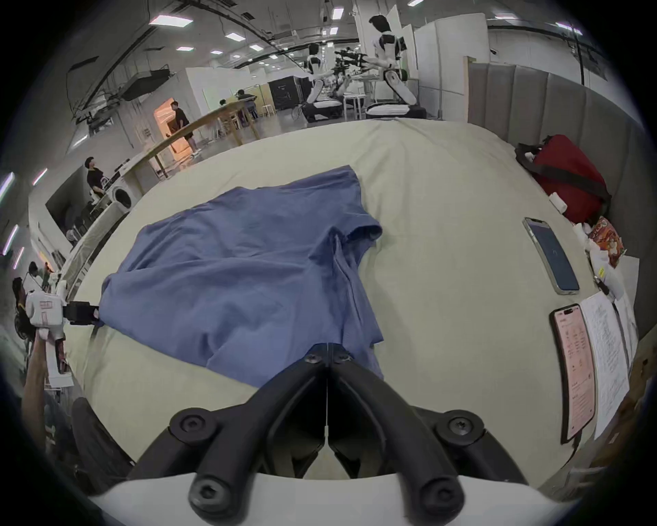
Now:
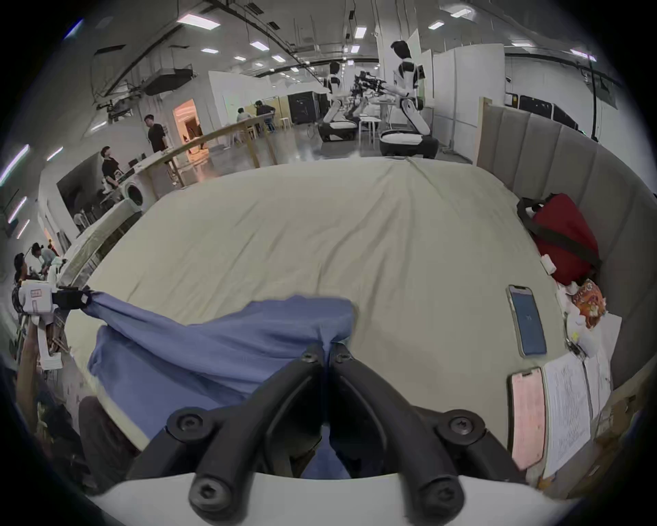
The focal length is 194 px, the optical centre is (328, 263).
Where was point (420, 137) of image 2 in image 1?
[407, 107]
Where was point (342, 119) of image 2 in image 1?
[326, 98]
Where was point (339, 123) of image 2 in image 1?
[323, 103]
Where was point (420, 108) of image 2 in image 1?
[404, 79]
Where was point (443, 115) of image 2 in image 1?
[429, 86]
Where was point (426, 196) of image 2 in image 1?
[419, 144]
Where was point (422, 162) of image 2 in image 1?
[410, 120]
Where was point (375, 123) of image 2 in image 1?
[360, 100]
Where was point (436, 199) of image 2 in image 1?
[429, 146]
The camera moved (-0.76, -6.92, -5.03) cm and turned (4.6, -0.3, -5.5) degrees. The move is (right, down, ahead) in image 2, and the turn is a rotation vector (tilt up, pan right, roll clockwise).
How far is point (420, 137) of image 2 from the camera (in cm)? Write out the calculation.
Same point in image 1: (407, 107)
Lens distortion: too large to triangulate
Estimated depth ≈ 174.0 cm
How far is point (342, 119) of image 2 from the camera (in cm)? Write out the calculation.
Same point in image 1: (326, 98)
Lens distortion: too large to triangulate
Estimated depth ≈ 298.4 cm
